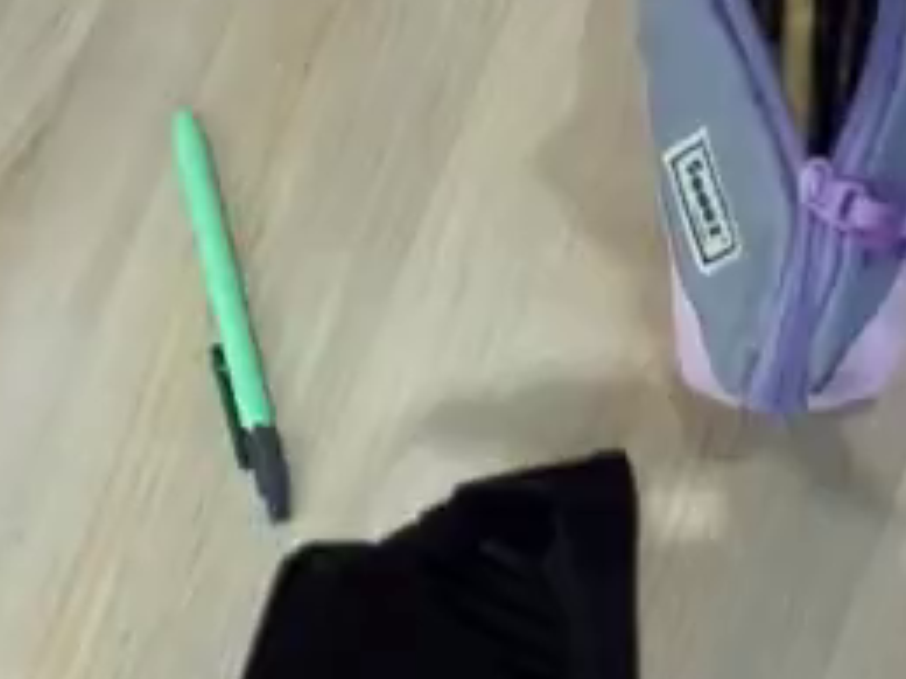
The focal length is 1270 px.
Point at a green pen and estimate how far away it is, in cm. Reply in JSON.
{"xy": [239, 372], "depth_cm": 42.7}
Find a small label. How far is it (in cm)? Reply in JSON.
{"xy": [690, 162], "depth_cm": 38.0}
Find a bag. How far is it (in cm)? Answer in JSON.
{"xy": [806, 232], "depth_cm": 34.3}
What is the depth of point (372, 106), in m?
0.442
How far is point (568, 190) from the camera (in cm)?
43.6
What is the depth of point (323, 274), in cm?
43.8
